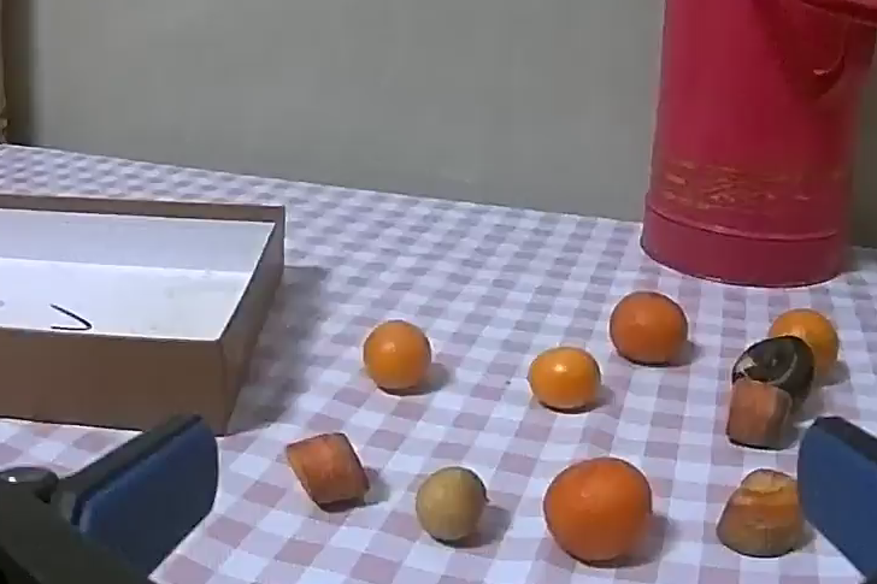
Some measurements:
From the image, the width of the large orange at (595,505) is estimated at 3.8cm.
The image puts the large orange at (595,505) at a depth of 29.9cm.
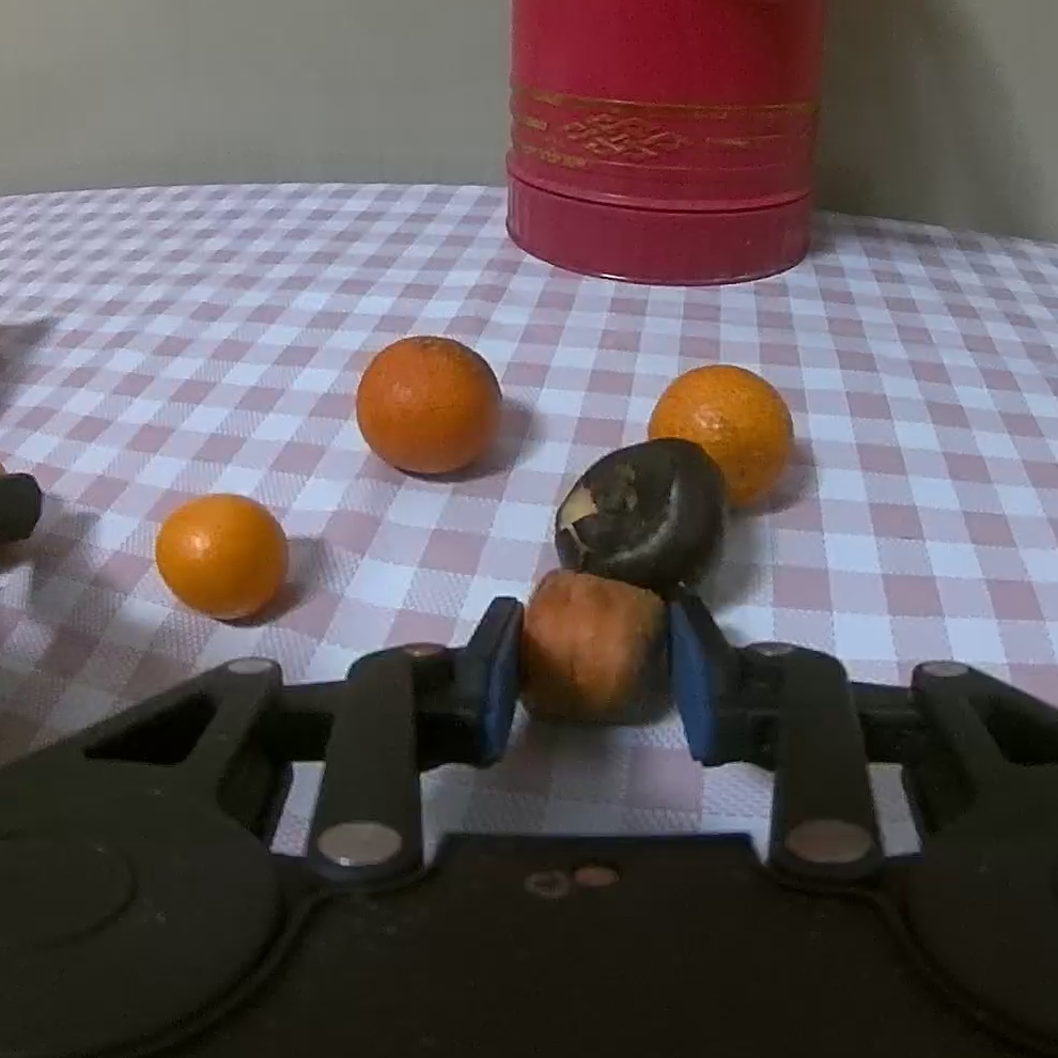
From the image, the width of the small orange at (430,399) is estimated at 4.1cm.
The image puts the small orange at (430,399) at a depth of 21.2cm.
